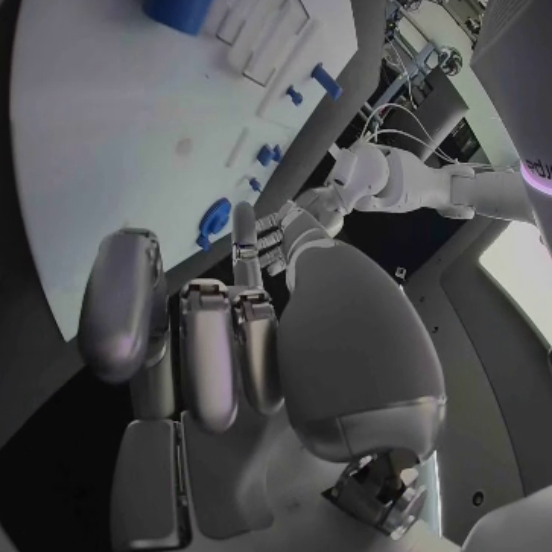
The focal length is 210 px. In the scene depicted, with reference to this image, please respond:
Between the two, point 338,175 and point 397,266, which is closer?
point 338,175

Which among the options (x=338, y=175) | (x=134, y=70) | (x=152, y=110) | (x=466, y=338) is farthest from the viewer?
(x=466, y=338)

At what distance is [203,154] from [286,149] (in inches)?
8.87

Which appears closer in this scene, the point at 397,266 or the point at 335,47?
the point at 335,47

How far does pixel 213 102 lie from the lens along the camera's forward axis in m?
0.148

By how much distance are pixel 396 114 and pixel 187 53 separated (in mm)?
1780

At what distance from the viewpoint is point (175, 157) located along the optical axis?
0.490 ft

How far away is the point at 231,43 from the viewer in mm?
102

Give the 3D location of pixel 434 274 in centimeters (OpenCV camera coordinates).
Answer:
(270.6, 0.4, 286.9)

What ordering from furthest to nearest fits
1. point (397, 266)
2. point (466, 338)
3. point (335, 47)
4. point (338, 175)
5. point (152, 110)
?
point (397, 266) > point (466, 338) > point (338, 175) > point (335, 47) > point (152, 110)

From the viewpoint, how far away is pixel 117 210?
4.97 inches

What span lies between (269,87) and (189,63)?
112 millimetres

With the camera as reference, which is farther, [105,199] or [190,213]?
[190,213]

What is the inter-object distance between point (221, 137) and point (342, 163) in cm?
26.0

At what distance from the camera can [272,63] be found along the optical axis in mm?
137

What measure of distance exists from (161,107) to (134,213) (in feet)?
0.245

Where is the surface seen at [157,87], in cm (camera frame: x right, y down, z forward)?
(-7.9, -9.7, 9.8)

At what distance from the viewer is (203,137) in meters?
0.168

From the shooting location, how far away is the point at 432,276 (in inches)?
113.31

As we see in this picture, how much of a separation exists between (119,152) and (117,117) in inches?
0.76

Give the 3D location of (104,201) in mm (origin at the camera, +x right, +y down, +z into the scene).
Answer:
(-120, -40, 110)

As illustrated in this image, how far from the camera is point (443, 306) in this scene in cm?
241.0

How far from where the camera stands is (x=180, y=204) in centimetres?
20.7
